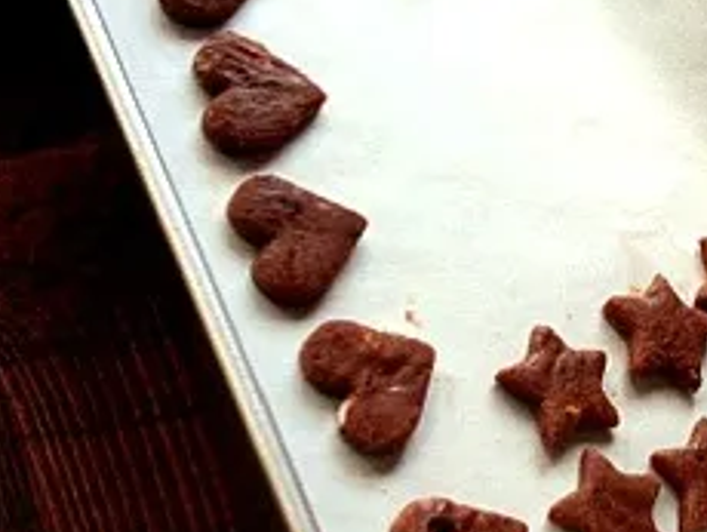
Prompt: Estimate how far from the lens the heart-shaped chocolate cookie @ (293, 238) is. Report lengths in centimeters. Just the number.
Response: 65.7

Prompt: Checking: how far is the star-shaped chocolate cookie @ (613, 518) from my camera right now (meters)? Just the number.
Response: 0.649

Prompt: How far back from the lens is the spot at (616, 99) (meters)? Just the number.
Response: 0.734

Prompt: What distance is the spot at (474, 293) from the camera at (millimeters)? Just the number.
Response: 679

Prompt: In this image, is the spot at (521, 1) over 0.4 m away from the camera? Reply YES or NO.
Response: YES

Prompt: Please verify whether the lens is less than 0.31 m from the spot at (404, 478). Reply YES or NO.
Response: NO

